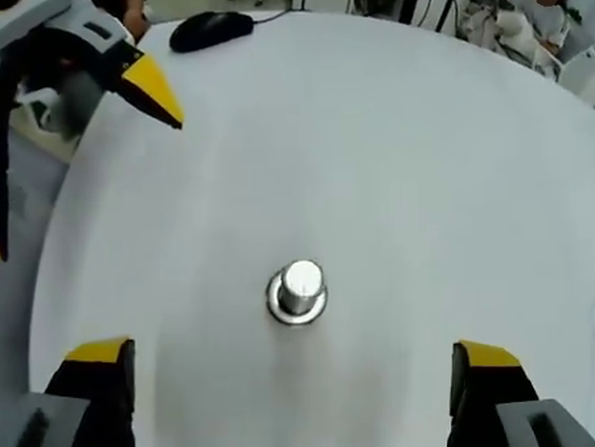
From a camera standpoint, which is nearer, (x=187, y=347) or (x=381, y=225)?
(x=187, y=347)

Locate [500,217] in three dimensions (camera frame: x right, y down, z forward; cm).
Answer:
(19.1, -0.5, 21.3)

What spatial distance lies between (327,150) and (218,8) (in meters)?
2.089

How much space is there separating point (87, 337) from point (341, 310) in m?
0.191

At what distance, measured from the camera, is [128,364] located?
0.251 feet

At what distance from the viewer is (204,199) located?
0.206 m

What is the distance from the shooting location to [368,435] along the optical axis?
0.466 feet

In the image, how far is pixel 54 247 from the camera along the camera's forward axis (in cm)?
18.1

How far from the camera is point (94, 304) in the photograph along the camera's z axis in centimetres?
16.6

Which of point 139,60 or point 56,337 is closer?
point 139,60

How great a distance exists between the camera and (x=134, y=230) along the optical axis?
0.632ft

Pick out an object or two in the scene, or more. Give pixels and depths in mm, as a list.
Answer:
- black computer mouse [212,28]: 278 mm

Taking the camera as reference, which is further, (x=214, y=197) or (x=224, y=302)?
(x=214, y=197)

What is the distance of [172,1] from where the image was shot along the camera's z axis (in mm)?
1671

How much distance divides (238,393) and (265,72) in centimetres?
29.8

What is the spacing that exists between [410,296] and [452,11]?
1.993m

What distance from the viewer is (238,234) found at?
0.643ft

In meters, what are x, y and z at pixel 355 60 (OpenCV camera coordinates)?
(0.071, -0.194, 0.290)
